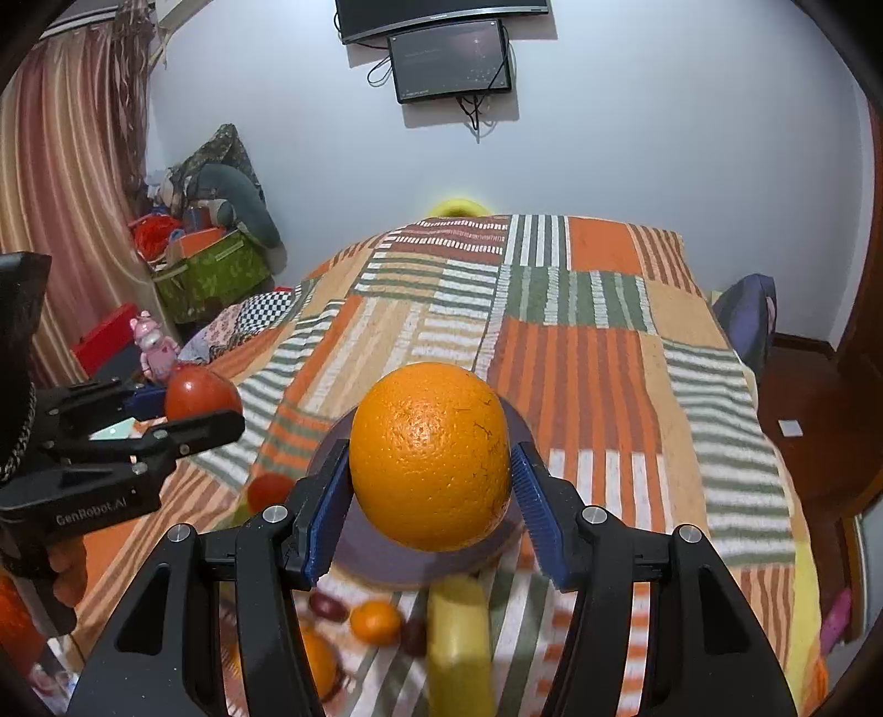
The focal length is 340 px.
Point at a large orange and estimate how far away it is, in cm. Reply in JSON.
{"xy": [427, 439], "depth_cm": 9.9}
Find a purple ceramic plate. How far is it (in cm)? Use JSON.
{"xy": [366, 554], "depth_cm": 21.8}
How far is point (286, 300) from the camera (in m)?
0.839
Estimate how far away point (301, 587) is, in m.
0.062
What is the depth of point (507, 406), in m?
0.285
